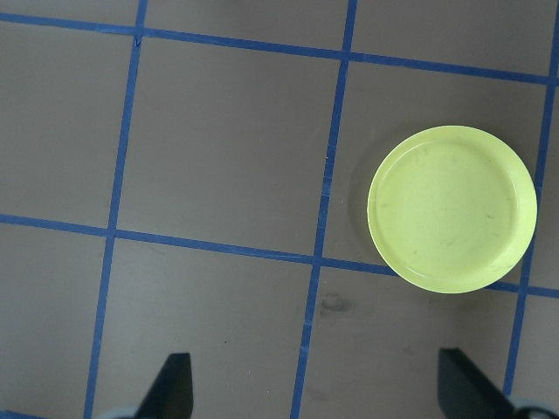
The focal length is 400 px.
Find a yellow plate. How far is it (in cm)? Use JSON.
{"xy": [451, 207], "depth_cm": 45.8}
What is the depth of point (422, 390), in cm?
46.7
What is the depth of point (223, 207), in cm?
47.0
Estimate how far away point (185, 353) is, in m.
0.475
